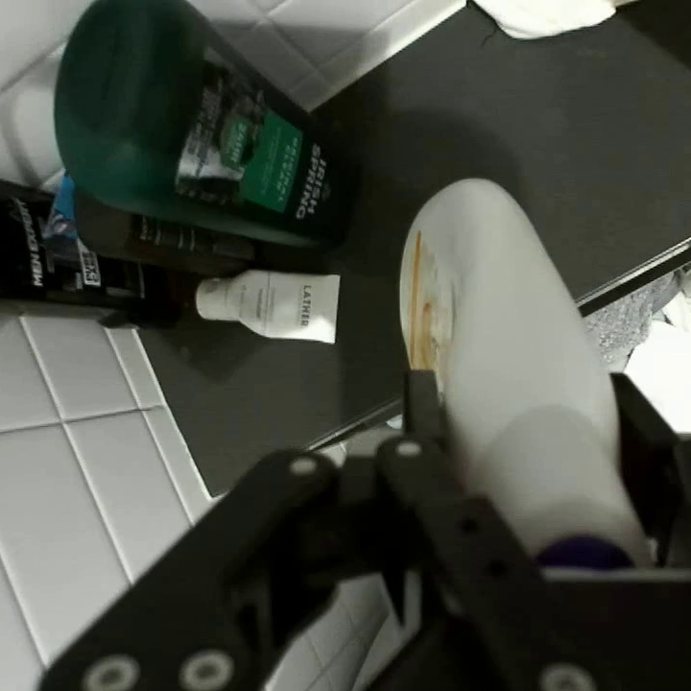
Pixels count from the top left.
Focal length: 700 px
Before the grasp: does the small white Lather tube fit within a 3 inches grip aperture? True or false?
=> True
Which has the lower depth value, the black Men Expert bottle at x=17, y=250 or the white bottle at x=507, y=306?
=> white bottle
Compute the depth of the green Irish Spring bottle at x=143, y=114 in camera coordinates. Measure in inches. A rough figure will do. Number only.
=> 11
How long is it, the small white Lather tube? Measure in inches. A rough figure will do. Number only.
=> 4
Find the distance between the brown container and the camera. Measure in inches. A rough figure will do. Number only.
=> 16
